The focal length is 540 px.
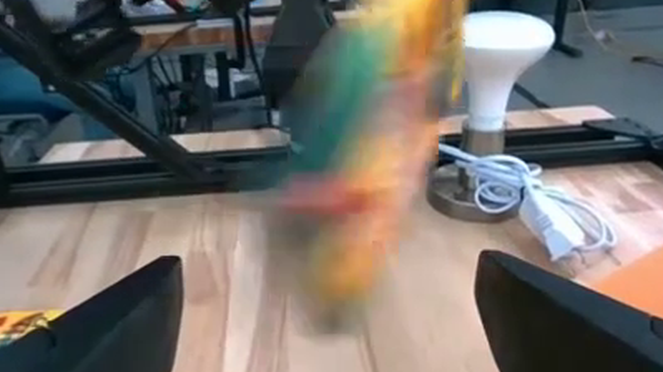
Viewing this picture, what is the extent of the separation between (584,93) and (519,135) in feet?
9.83

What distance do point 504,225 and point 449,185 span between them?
66 millimetres

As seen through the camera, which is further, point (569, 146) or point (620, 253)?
point (569, 146)

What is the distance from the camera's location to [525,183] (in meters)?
0.48

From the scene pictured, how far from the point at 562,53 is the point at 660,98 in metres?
1.06

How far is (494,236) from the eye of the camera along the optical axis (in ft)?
1.60

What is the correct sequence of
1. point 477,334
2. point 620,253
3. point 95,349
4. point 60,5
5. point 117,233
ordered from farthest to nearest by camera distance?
point 117,233
point 620,253
point 477,334
point 60,5
point 95,349

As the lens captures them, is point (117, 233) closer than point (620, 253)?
No

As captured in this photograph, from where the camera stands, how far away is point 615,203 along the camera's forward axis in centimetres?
53.3

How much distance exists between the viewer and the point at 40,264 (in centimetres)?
46.3

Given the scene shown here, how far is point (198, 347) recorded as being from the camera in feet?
1.21

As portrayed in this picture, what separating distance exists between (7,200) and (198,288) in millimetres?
282

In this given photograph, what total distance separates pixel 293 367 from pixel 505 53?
301 mm

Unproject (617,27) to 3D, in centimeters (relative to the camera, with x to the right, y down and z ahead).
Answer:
(229.1, -127.8, 452.8)

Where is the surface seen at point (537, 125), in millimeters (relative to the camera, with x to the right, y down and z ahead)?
(255, -76, 697)

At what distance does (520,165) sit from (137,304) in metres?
0.45

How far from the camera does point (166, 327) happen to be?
0.09 m

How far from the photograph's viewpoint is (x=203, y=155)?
614 millimetres

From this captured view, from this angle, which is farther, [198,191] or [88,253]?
[198,191]

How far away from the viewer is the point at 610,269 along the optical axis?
1.445 ft

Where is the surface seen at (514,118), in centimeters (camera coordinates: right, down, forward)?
(23.6, -8.8, 72.4)

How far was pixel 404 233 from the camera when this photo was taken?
0.50 meters

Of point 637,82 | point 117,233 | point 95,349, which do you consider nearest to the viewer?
point 95,349
